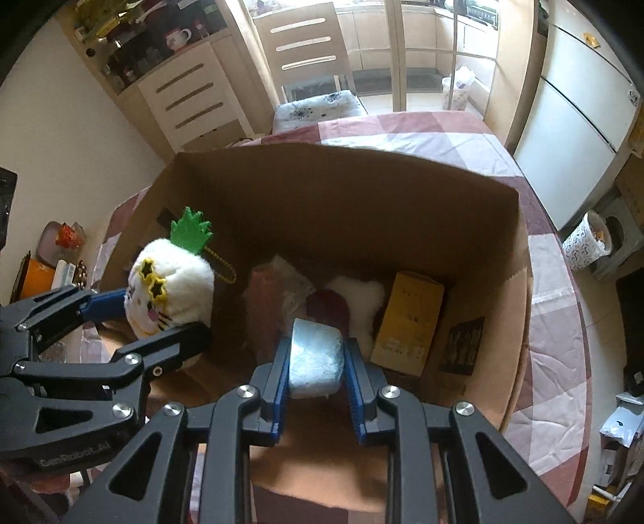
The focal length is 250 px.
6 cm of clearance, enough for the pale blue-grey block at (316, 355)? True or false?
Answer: true
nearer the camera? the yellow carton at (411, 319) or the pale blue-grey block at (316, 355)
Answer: Measured from the camera, the closer of the yellow carton at (411, 319) and the pale blue-grey block at (316, 355) is the pale blue-grey block.
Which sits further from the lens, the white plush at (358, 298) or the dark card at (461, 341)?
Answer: In this photo, of the dark card at (461, 341) and the white plush at (358, 298), the more distant one is the white plush.
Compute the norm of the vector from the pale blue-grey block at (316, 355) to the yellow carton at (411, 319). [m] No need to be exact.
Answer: From the pale blue-grey block at (316, 355) to the yellow carton at (411, 319) it is 0.11 m.
